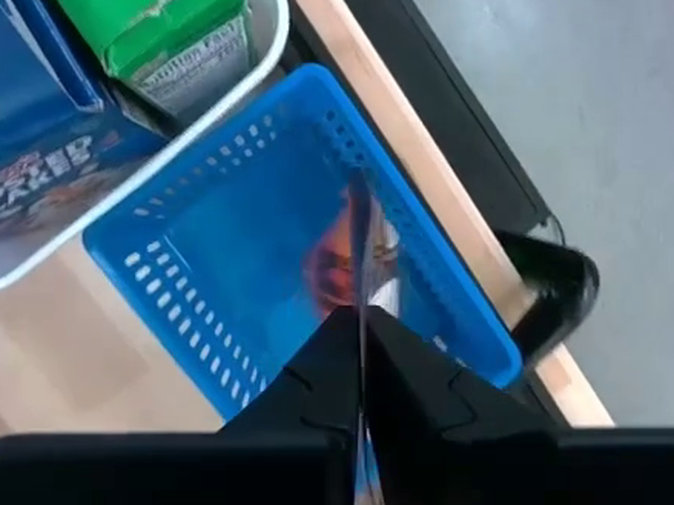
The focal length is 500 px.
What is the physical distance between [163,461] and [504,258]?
24.9cm

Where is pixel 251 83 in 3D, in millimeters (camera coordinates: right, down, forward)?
(-27, -53, 155)

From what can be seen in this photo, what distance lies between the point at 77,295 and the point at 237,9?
0.173 m

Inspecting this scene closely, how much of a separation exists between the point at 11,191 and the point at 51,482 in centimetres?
13.2

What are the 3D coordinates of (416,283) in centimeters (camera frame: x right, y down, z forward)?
(3.9, 1.5, 24.9)

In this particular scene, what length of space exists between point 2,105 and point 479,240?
21.2 centimetres

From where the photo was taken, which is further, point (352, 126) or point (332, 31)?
point (332, 31)

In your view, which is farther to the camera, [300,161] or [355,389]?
[300,161]

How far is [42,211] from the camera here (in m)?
0.172

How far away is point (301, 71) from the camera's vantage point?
0.185 m

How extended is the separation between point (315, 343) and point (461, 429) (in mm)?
32

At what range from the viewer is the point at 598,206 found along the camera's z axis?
3.863ft

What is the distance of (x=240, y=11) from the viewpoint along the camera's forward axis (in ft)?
0.427

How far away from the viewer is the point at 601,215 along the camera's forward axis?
3.877 ft

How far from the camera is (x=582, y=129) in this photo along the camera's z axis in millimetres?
1148

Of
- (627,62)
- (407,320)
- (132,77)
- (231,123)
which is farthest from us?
(627,62)

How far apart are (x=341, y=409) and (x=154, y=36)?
3.86 inches

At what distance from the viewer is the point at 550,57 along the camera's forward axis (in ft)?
3.660

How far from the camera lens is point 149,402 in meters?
0.252

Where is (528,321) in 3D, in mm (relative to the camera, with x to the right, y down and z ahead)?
(92, 33, 242)

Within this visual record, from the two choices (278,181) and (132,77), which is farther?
(278,181)

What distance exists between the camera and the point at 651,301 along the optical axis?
4.028 feet

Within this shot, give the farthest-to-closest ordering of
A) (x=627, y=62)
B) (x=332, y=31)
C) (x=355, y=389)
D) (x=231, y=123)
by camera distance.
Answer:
1. (x=627, y=62)
2. (x=332, y=31)
3. (x=231, y=123)
4. (x=355, y=389)
